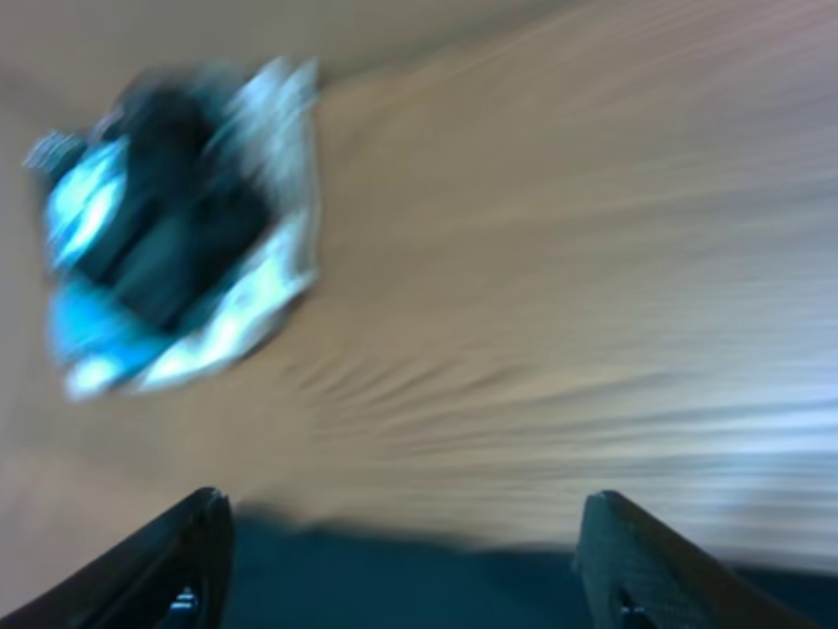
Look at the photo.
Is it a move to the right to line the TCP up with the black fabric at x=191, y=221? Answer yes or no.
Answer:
No
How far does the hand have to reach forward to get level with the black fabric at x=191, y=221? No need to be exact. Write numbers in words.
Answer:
Twelve inches
